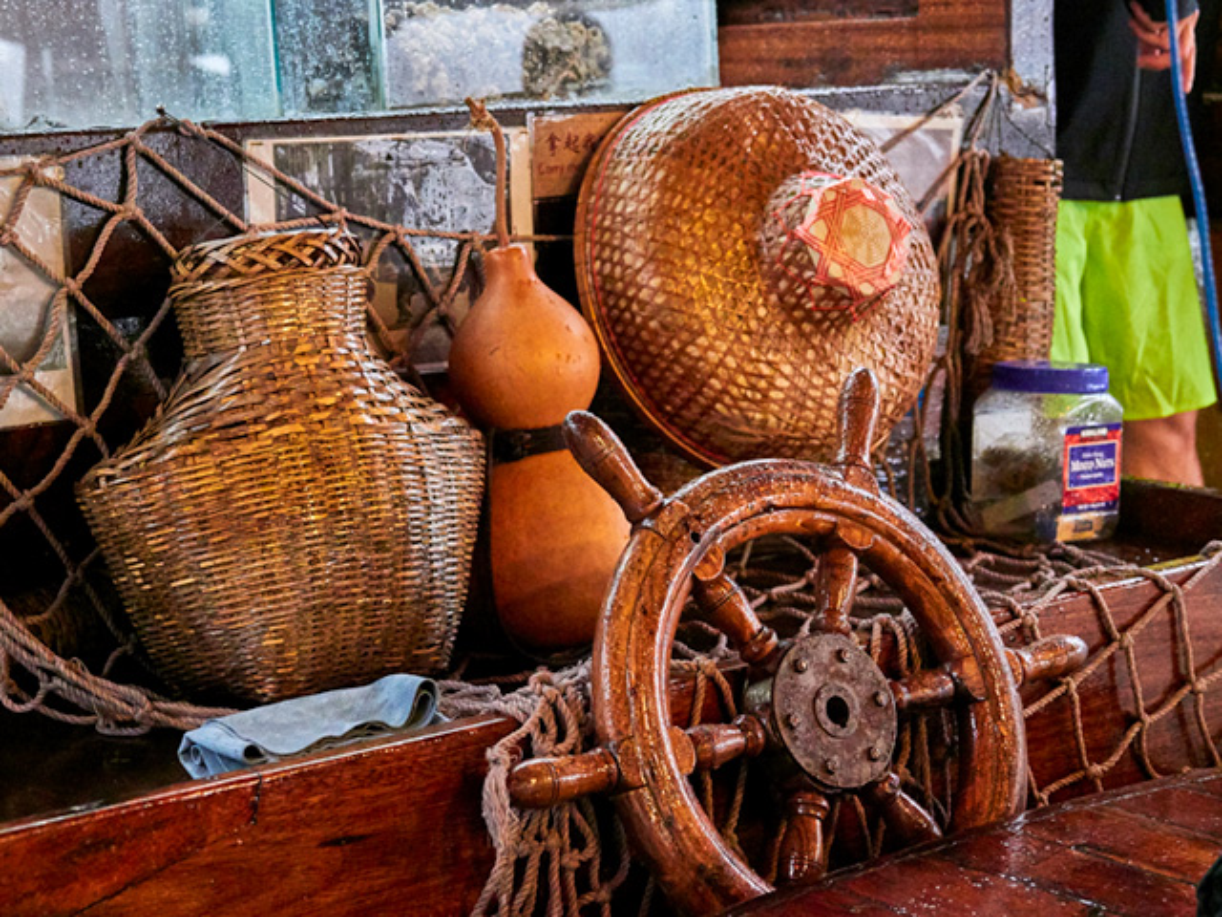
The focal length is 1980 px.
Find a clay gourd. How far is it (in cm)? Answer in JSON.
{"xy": [537, 486], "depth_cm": 161.4}
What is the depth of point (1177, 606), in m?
1.707
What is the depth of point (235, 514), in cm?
142.4
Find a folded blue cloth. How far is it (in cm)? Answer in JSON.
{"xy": [308, 725], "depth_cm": 137.9}
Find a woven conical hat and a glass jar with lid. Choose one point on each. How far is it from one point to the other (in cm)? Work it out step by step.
Woven conical hat: at (726, 276), depth ≈ 167.1 cm
Glass jar with lid: at (1047, 451), depth ≈ 190.7 cm
Difference across the image ≈ 35.5 cm
Depth difference = 190.7 - 167.1 = 23.6 cm
Distance = √(difference across the image² + depth difference²) = √(35.5² + 23.6²) = 42.6 cm
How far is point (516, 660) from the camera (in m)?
1.635
